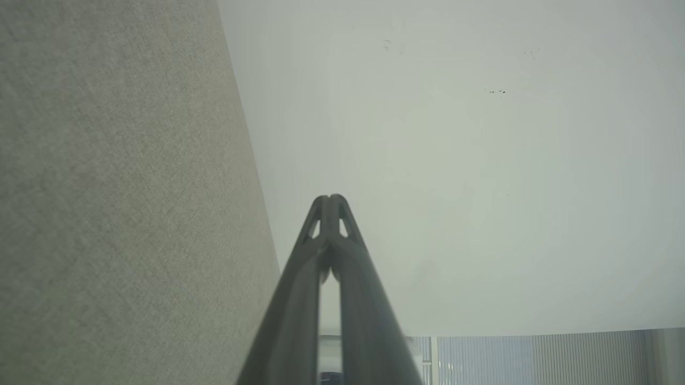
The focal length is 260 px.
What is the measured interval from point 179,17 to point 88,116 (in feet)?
0.408

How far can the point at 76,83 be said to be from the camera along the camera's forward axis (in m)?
0.128

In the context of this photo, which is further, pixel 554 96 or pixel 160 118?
pixel 554 96

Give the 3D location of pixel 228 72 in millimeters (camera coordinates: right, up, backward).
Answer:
(-132, 130, -302)

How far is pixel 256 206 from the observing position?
0.399 m

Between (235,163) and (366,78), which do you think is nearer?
(235,163)

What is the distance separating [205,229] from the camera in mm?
255

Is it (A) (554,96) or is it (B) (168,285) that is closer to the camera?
(B) (168,285)

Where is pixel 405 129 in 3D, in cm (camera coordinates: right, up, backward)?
(12.8, 10.8, -52.2)

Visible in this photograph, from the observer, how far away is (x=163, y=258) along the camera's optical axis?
0.194 metres

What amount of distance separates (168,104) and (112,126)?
0.187ft

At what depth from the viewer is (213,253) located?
27.0cm

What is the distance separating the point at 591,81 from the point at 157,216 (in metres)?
0.685

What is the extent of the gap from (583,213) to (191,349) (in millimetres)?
787

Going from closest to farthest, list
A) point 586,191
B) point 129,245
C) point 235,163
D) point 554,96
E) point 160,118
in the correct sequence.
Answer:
point 129,245 → point 160,118 → point 235,163 → point 554,96 → point 586,191

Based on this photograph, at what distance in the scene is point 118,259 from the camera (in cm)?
15.6

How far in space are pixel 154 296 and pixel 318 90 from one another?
41.8cm

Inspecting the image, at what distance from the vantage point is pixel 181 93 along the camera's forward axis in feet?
0.703

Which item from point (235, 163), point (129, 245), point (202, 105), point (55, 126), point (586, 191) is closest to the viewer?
point (55, 126)

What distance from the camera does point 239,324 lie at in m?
0.328

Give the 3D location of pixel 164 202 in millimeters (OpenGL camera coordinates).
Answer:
(-135, -14, -196)

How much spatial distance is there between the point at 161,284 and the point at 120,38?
0.170 meters

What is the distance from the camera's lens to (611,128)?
48.6 cm
